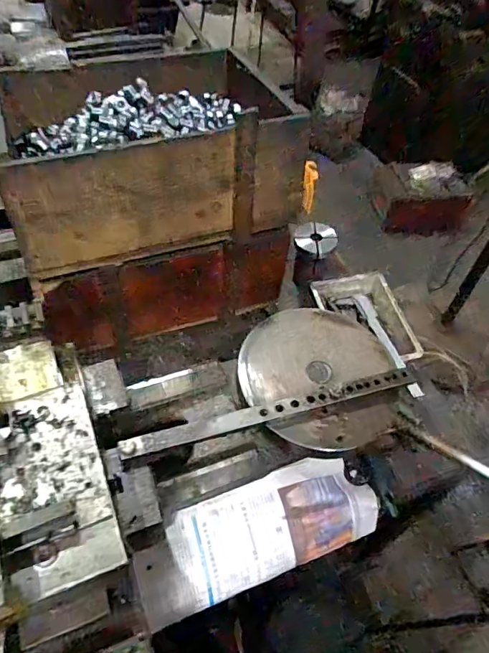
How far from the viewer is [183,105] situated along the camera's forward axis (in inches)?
26.32

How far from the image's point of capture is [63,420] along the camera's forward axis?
0.45m

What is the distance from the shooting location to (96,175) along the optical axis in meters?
0.53

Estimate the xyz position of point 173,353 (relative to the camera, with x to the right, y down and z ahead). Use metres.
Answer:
(-0.110, 0.042, 0.760)

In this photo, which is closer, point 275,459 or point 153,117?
point 275,459

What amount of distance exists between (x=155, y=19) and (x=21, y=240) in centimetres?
81.1

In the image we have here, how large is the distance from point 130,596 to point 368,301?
55.4cm

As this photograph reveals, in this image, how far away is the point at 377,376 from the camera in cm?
56.0

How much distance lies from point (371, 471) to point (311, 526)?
0.11 m

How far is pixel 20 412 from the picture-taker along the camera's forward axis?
1.467ft

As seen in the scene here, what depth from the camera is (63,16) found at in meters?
1.04

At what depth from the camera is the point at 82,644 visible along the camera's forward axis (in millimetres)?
396

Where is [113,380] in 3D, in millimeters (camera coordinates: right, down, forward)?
(-145, 60, 543)

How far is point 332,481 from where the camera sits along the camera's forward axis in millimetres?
616

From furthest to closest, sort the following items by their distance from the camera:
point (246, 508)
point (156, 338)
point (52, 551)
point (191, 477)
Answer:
1. point (156, 338)
2. point (246, 508)
3. point (191, 477)
4. point (52, 551)

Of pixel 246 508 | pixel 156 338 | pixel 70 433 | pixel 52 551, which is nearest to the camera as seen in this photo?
pixel 52 551

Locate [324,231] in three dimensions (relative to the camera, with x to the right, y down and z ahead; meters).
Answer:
(0.128, -0.152, 0.781)

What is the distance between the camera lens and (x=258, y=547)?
570mm

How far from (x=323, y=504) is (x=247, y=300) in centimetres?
32.2

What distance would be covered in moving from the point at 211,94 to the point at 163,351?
0.39 meters

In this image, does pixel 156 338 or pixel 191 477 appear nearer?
pixel 191 477

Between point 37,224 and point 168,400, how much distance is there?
243 millimetres
